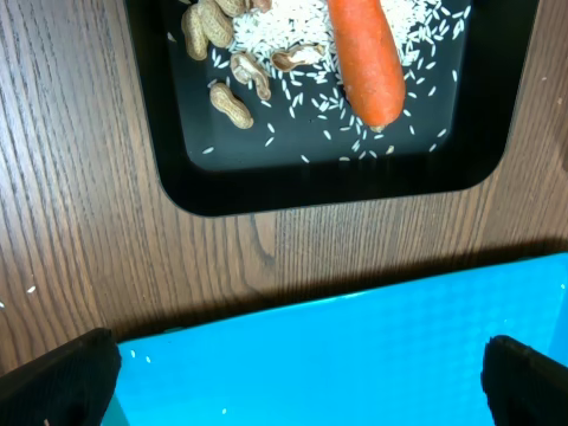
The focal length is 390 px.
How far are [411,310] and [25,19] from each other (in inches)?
12.05

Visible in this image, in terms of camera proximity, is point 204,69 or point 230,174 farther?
point 230,174

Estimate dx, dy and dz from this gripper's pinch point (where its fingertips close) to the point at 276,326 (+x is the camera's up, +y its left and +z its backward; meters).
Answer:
(-0.051, 0.009, -0.195)

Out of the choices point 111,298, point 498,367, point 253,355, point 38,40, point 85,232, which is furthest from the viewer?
point 253,355

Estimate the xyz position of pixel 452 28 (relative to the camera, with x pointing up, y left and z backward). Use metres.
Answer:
(0.104, -0.095, -0.211)

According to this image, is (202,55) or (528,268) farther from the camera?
(528,268)

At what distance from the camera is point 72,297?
10.08 inches

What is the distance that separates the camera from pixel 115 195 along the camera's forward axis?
230 mm

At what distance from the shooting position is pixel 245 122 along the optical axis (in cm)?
21.2

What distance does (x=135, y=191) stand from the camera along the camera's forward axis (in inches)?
9.06

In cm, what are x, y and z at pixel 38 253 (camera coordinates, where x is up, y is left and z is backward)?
(-2.5, 14.9, -23.9)

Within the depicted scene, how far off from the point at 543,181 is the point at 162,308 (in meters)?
0.29

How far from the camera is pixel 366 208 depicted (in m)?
0.26

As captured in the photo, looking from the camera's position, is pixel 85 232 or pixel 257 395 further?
pixel 257 395

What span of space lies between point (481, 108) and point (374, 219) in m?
0.10

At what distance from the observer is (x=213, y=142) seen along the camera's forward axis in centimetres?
22.1

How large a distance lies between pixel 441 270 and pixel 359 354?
3.86 inches

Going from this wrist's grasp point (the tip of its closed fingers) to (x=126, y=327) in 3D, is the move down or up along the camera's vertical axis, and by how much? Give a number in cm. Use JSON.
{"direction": "down", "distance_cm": 4.6}

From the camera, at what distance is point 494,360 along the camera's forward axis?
0.09 m

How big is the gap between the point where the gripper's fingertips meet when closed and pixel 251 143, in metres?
0.15

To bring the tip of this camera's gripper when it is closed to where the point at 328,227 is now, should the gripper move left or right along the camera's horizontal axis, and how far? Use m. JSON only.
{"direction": "right", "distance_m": 0.027}

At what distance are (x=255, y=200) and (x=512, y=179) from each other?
189mm

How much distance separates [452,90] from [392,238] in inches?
4.17

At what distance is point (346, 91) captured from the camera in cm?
20.5

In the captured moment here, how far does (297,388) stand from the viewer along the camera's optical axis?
0.32 metres

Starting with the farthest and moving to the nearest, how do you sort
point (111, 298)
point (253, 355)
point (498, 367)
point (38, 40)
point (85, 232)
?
point (253, 355), point (111, 298), point (85, 232), point (38, 40), point (498, 367)

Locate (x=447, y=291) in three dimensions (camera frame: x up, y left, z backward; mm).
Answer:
(-63, -132, -302)
